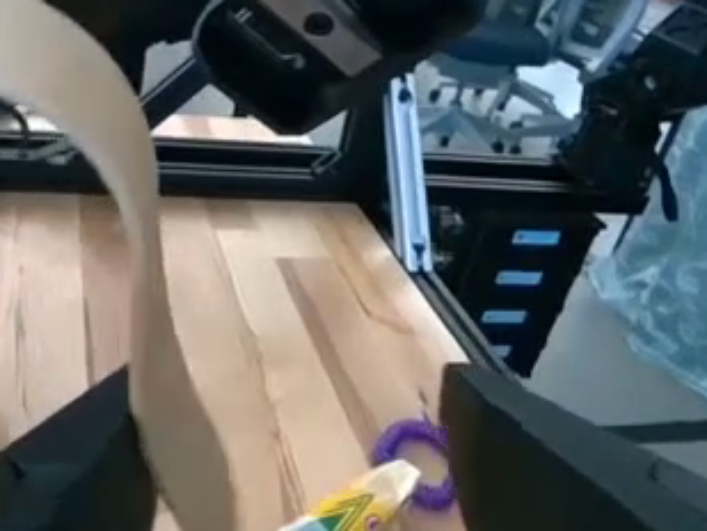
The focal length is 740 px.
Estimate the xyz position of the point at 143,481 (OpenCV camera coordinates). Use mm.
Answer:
(-25, 26, 85)

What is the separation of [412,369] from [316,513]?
16.8cm

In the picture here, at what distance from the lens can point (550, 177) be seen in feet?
2.391

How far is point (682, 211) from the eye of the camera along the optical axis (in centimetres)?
221.3

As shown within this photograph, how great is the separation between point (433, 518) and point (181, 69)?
322 millimetres

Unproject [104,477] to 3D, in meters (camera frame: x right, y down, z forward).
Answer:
(-0.025, 0.021, 0.070)

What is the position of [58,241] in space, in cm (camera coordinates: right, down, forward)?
(-20.1, -1.6, 48.1)

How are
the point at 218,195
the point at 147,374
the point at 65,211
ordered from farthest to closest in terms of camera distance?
the point at 218,195 → the point at 65,211 → the point at 147,374

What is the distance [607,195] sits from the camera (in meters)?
0.718

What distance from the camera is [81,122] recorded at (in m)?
0.068

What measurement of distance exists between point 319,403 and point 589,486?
1.086 ft

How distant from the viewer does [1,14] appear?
68 millimetres

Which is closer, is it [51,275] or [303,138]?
[51,275]

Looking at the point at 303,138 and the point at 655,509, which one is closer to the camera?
the point at 655,509

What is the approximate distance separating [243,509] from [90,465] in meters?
0.270

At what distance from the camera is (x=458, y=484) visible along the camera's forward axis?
0.103m

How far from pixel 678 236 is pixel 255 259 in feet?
6.493

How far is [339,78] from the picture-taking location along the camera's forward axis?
0.167 meters

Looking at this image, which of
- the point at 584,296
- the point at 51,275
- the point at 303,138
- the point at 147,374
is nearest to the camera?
the point at 147,374

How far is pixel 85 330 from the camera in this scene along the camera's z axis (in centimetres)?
40.3

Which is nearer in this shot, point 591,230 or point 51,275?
point 51,275

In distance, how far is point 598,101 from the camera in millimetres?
723

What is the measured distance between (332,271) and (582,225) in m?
0.289
